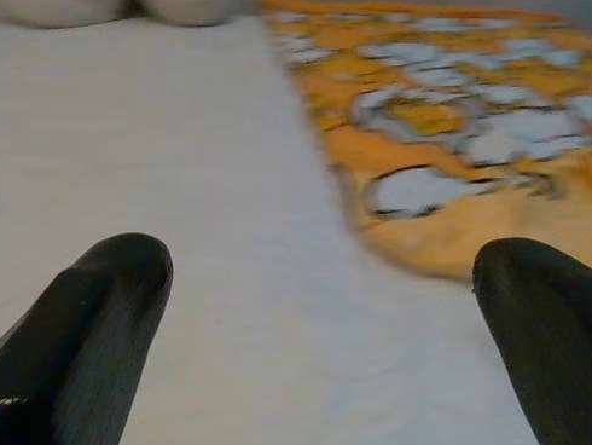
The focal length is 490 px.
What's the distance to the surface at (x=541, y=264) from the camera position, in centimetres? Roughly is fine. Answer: 8 centimetres
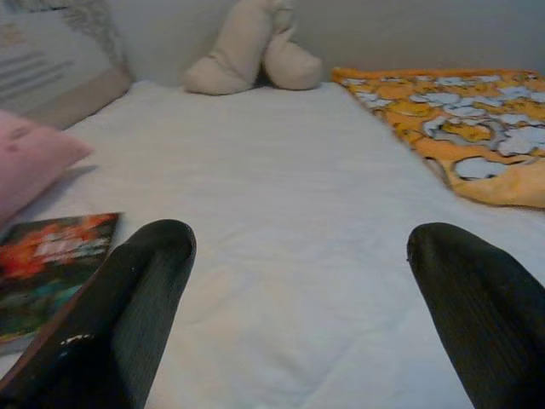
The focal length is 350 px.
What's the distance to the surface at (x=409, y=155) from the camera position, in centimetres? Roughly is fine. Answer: 68 centimetres
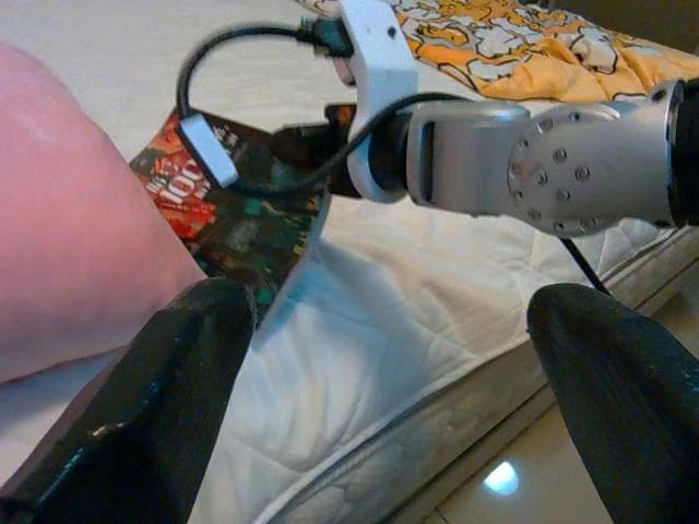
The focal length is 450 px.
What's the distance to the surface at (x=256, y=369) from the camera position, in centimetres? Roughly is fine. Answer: 29 centimetres
